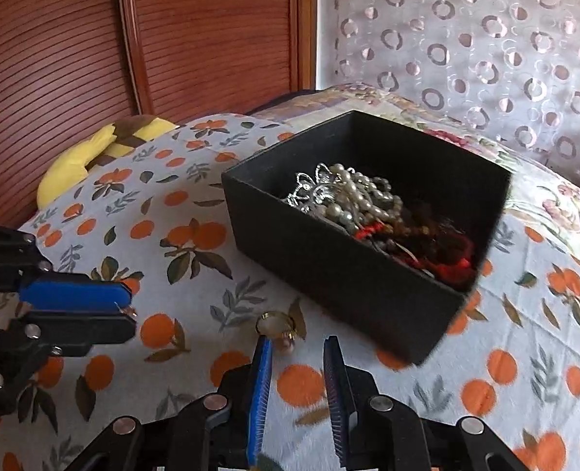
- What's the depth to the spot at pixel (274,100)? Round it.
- roughly 113 centimetres
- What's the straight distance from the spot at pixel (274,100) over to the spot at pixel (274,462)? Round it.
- roughly 122 centimetres
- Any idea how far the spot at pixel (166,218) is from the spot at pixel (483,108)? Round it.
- roughly 197 centimetres
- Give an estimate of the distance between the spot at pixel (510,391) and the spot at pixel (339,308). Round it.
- roughly 10 centimetres
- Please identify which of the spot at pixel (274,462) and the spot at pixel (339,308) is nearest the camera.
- the spot at pixel (274,462)
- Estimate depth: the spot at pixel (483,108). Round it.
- roughly 146 centimetres
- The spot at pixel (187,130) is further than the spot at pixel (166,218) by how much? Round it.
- roughly 14 centimetres
